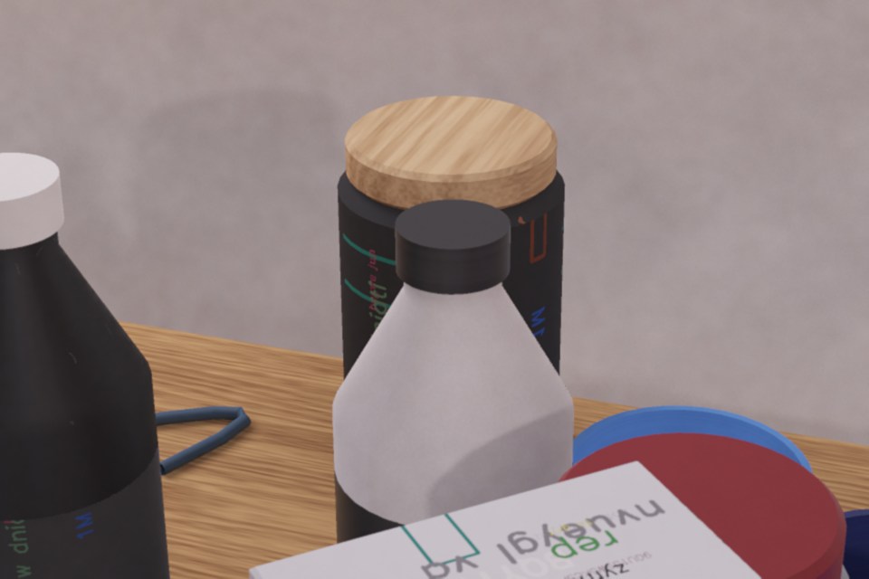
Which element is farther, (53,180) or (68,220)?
(68,220)

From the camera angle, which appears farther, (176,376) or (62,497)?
(176,376)

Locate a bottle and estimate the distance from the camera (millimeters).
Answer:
(447,384), 485 millimeters

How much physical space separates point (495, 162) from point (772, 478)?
0.762 ft

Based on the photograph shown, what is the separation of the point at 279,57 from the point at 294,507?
33.2cm

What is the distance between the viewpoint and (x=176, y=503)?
2.286ft

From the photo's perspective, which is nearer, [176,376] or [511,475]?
[511,475]

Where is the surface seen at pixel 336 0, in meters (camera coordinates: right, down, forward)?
(-0.049, -0.144, 0.934)

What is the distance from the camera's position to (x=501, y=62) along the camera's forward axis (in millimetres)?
920

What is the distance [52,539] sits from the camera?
1.584 ft

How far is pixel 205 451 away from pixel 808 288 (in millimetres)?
340

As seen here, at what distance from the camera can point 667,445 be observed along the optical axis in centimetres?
44.6

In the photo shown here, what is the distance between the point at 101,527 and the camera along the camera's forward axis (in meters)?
0.49

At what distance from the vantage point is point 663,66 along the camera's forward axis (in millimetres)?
893

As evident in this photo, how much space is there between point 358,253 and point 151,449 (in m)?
0.17

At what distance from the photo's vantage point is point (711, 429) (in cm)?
70.5

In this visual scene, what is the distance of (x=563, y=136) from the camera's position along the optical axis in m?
0.93

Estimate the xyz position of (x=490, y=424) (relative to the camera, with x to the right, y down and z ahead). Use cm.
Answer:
(1.4, 3.5, 48.6)
